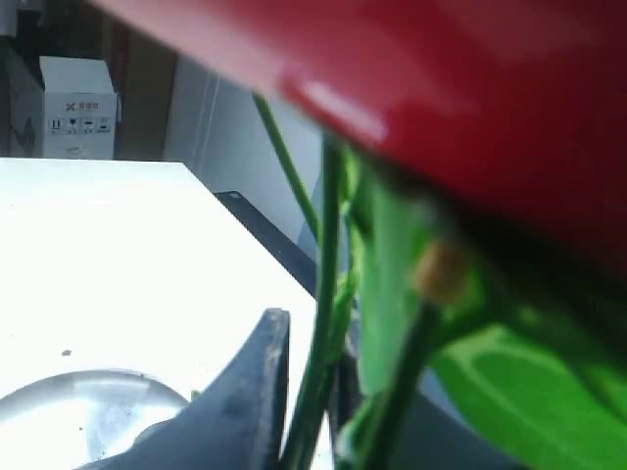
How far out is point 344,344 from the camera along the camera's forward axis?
0.097 metres

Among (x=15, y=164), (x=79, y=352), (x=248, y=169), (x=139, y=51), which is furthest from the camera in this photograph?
(x=139, y=51)

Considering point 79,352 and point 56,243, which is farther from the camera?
point 56,243

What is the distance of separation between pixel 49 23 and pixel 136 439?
2.475 meters

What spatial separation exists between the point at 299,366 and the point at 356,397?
0.514 metres

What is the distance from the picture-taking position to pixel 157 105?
2.121 metres

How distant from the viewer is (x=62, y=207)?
744 mm

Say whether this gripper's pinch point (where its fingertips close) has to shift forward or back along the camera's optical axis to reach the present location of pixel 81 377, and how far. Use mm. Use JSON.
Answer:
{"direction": "forward", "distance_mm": 341}

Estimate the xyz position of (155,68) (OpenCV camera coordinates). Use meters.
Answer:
(-0.659, -0.619, 2.051)

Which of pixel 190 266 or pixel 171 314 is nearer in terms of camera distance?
pixel 171 314

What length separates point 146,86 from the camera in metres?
2.056

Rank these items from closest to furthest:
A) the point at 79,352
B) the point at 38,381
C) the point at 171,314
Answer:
the point at 38,381 < the point at 79,352 < the point at 171,314

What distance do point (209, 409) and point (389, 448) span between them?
2.8 centimetres

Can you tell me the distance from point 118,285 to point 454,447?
0.615 meters

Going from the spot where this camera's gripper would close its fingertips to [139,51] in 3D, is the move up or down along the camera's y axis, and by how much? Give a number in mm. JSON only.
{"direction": "up", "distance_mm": 696}

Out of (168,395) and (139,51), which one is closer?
(168,395)

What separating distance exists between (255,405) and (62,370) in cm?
45.7

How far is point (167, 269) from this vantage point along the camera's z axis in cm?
67.6

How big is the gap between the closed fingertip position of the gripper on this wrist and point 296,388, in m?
0.447

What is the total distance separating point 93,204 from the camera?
2.561ft

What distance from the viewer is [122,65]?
199.4cm

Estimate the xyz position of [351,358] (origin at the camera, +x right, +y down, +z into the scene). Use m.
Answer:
(0.008, 0.027, 0.092)

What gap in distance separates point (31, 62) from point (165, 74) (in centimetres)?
50.9

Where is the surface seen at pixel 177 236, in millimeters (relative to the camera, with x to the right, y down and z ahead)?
(-211, 35, 765)

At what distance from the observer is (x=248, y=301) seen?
0.664 metres

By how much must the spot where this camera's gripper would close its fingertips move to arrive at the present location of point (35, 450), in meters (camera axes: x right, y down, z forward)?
(-0.222, 0.159, 0.273)

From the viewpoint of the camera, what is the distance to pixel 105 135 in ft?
6.037
